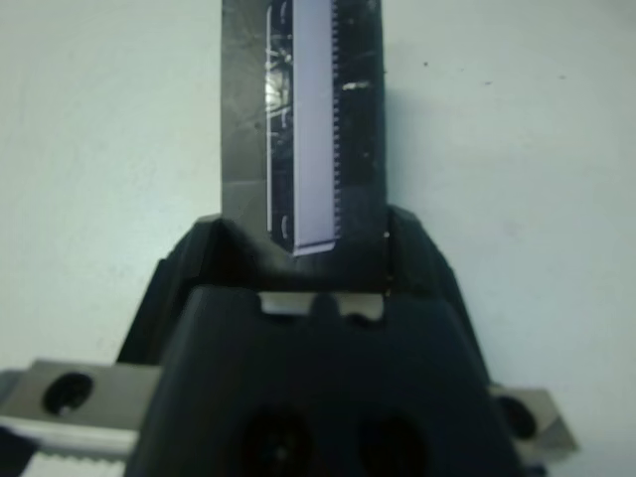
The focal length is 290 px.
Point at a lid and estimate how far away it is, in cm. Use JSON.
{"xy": [303, 130], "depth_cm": 9.1}
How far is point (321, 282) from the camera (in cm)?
9.0
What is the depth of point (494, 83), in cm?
13.9
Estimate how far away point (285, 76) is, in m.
0.092
